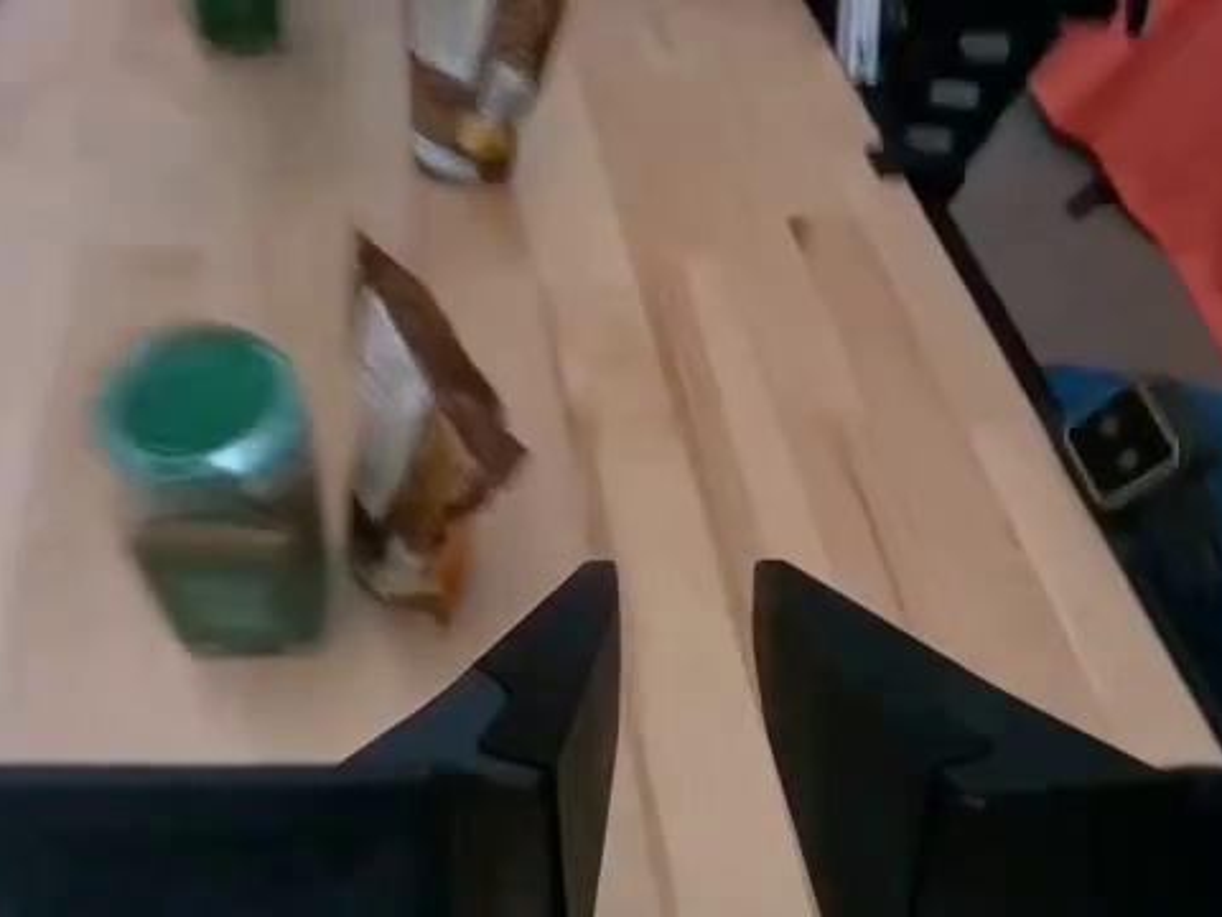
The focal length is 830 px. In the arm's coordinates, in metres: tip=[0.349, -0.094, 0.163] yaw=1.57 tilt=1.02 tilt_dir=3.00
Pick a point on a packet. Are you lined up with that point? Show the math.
Packet: at (436, 447)
Going straight down, the gripper lands at: (515, 874)
Error right in the picture: about -0.037 m
Error up in the picture: about 0.074 m
Picture right, in the arm's axes = (cos(yaw), sin(yaw)) = (cos(1.57), sin(1.57)) = (0.001, 1.000)
Picture up, in the arm's axes = (-sin(yaw), cos(yaw)) = (-1.000, 0.001)
Move = error right * picture right + error up * picture up = -0.037 * (0.001, 1.000) + 0.074 * (-1.000, 0.001) = (-0.074, -0.037) m
Target = tip + move = (0.349, -0.094) + (-0.074, -0.037) = (0.275, -0.131) m
Length of the move = sqrt((-0.074)^2 + (-0.037)^2) = 0.083 m
Lined up (within 0.02 m)? 0.083 >= 0.02, so no
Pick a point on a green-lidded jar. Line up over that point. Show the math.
Green-lidded jar: at (199, 411)
Going straight down, the gripper lands at: (515, 874)
Error right in the picture: about -0.088 m
Error up in the picture: about 0.067 m
Picture right, in the arm's axes = (cos(yaw), sin(yaw)) = (cos(1.57), sin(1.57)) = (0.001, 1.000)
Picture up, in the arm's axes = (-sin(yaw), cos(yaw)) = (-1.000, 0.001)
Move = error right * picture right + error up * picture up = -0.088 * (0.001, 1.000) + 0.067 * (-1.000, 0.001) = (-0.067, -0.088) m
Target = tip + move = (0.349, -0.094) + (-0.067, -0.088) = (0.282, -0.182) m
Length of the move = sqrt((-0.067)^2 + (-0.088)^2) = 0.111 m
Already lined up (within 0.02 m)? 0.111 >= 0.02, so no
